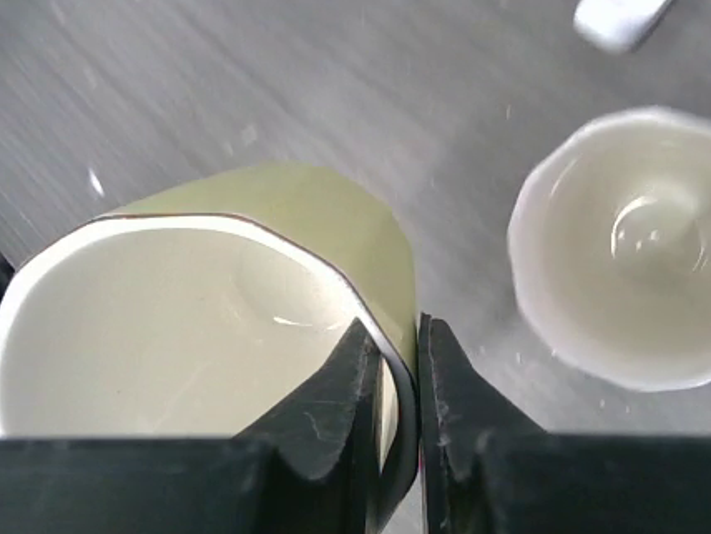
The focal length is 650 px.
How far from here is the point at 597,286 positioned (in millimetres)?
208

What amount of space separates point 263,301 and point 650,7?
0.670 ft

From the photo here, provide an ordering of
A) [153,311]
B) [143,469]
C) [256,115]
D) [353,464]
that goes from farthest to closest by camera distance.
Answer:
1. [256,115]
2. [153,311]
3. [353,464]
4. [143,469]

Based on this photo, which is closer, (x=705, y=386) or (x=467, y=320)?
(x=705, y=386)

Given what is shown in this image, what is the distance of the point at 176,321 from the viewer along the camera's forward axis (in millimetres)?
169

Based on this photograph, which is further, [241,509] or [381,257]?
[381,257]

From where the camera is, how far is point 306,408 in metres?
0.092

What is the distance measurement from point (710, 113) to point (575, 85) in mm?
61

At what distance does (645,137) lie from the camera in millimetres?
190

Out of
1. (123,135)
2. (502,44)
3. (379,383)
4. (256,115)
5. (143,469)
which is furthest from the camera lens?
(123,135)

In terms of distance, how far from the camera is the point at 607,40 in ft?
0.879

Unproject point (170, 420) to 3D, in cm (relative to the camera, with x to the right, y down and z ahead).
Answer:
(-4.6, 3.8, 16.8)

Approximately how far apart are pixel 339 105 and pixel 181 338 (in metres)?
0.220

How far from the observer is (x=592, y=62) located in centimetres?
29.5

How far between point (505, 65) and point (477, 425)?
26.6 cm

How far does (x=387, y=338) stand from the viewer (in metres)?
0.116

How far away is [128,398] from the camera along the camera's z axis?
161 millimetres

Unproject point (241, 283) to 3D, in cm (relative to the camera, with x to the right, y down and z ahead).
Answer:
(-3.1, 0.5, 18.2)

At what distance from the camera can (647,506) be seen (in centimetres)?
3.1

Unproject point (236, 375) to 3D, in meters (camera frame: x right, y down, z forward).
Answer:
(-0.032, 0.029, 0.182)

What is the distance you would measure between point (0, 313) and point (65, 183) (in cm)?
36.5

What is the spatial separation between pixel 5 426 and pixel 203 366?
5.1 centimetres

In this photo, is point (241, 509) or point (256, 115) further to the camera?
point (256, 115)
